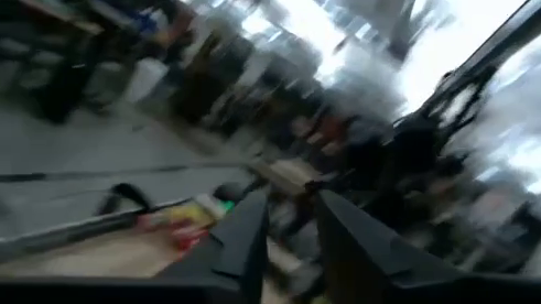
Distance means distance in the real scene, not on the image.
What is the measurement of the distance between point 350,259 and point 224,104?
5.553 m

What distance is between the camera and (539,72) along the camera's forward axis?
156.28 inches

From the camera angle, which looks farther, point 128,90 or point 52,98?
point 128,90

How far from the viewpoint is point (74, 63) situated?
3.117 metres

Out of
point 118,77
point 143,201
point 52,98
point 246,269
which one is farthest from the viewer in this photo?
point 118,77

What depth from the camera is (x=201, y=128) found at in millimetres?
5674

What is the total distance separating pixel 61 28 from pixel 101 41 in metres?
0.582

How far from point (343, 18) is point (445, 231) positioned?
3.776 m

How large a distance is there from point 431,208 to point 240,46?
5113mm

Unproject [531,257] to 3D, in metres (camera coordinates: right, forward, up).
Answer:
(2.555, 3.527, -1.030)

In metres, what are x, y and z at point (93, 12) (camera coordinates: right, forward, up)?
(-1.972, 3.873, 1.549)

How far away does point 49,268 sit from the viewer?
0.463m

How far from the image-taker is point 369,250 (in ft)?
0.227

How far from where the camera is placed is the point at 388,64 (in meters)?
4.801

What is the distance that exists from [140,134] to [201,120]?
1493mm

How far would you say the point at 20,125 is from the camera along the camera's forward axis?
9.154 feet

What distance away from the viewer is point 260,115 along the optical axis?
215.60 inches

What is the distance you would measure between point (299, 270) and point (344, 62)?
4.462m

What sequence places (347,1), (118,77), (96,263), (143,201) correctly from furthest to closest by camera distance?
(118,77) → (347,1) → (143,201) → (96,263)

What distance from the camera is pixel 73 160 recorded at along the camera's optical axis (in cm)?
276.6

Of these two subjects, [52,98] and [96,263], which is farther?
[52,98]

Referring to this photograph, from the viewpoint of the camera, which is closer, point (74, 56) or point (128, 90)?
point (74, 56)

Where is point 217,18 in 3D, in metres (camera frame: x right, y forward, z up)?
(-0.772, 5.137, 1.948)
